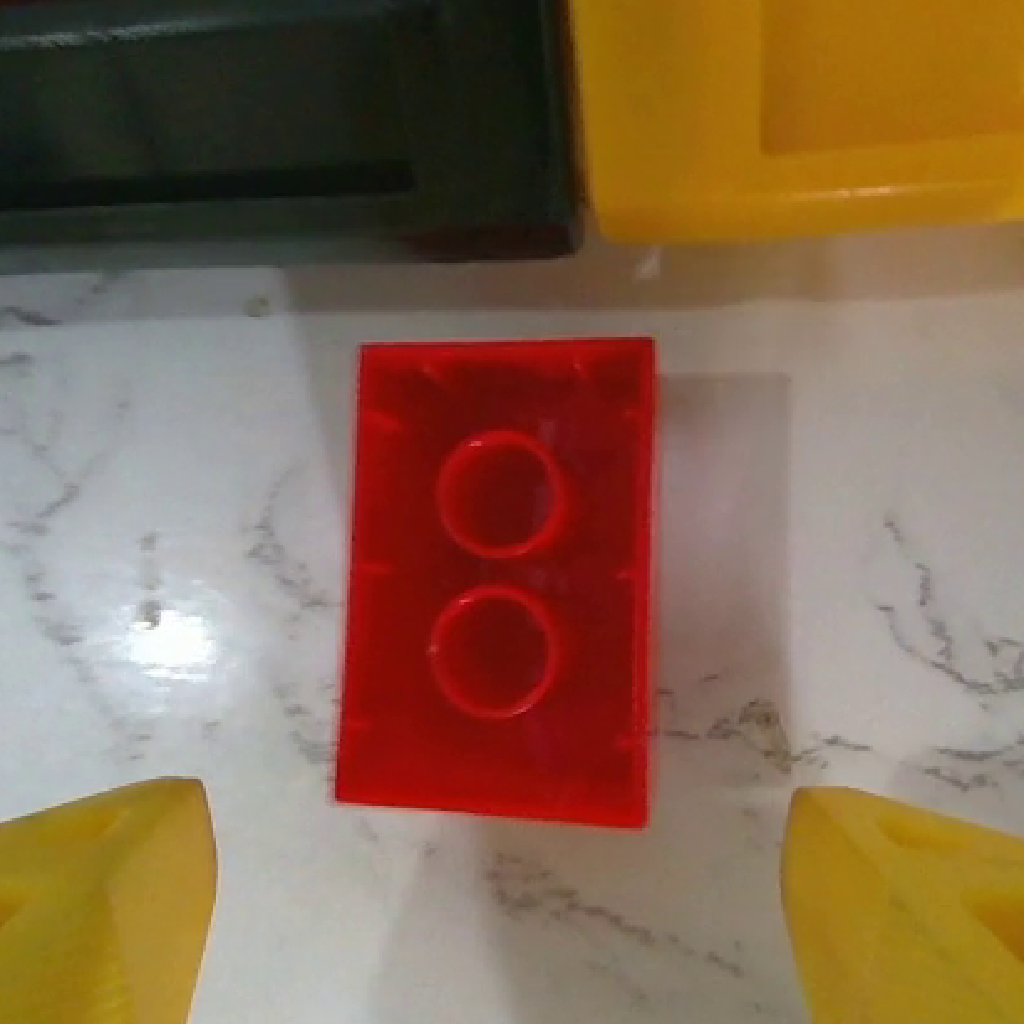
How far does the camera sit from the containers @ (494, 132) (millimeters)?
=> 88 millimeters.
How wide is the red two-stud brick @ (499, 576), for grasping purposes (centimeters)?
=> Around 3.1 centimeters across.
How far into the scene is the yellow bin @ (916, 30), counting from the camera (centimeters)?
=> About 7.9 centimeters from the camera.
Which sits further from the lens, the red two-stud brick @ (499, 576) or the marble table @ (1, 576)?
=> I think the marble table.
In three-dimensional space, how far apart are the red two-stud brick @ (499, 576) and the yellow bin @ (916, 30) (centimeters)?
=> About 6.2 centimeters.
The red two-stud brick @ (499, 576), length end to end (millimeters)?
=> around 47 millimeters
